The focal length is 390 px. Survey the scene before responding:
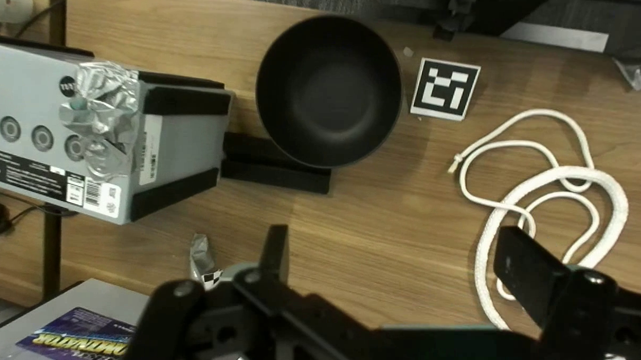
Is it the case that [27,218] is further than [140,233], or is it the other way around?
[27,218]

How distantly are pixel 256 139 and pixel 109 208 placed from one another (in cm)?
22.5

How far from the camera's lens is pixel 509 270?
14.9 cm

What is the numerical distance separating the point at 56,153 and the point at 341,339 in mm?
389

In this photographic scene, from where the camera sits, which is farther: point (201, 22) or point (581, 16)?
point (201, 22)

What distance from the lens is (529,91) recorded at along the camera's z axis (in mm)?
462

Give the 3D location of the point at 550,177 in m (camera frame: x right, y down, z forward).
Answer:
(0.275, -0.003, 0.466)

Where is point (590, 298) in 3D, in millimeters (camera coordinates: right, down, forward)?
(71, 31, 101)

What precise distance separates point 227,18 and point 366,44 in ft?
0.657

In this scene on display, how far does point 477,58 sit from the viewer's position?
0.467 meters

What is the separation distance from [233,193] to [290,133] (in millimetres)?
149

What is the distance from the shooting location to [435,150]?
19.66 inches

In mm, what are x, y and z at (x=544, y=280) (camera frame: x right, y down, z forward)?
(74, 33, 127)

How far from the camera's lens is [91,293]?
630 millimetres

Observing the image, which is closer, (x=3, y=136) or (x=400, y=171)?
(x=3, y=136)

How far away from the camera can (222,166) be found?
56.6cm

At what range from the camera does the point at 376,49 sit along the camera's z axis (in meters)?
0.439

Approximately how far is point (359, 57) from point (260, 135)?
17.4cm

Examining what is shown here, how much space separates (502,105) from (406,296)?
28.4 cm

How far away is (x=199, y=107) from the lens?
447mm

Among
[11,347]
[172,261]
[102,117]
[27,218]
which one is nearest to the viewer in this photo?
[102,117]

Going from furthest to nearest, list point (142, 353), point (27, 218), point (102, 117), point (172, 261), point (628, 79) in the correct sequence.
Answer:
point (27, 218)
point (172, 261)
point (628, 79)
point (102, 117)
point (142, 353)

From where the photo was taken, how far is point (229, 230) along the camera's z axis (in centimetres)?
59.1
